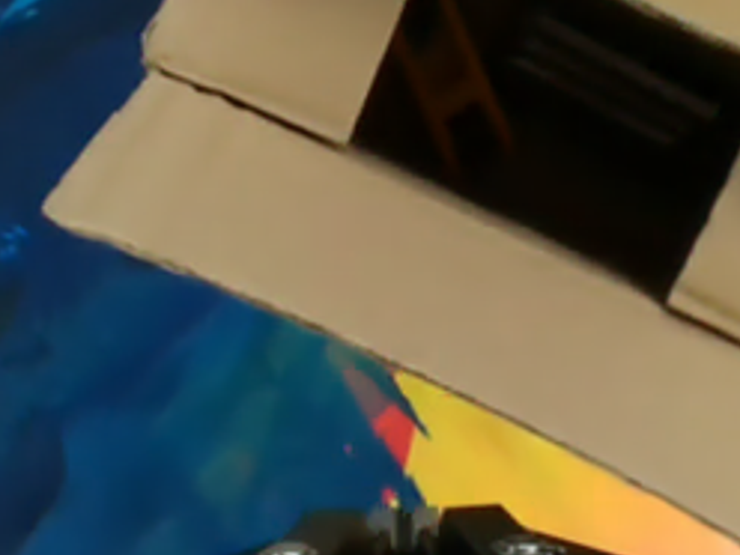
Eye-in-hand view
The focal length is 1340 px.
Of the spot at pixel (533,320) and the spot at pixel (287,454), the spot at pixel (287,454) is lower.
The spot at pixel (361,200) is 0.15 m above the table.
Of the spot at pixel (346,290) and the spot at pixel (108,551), the spot at pixel (346,290) is higher.
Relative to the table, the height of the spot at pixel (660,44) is 0.03 m.
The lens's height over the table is 0.48 m.
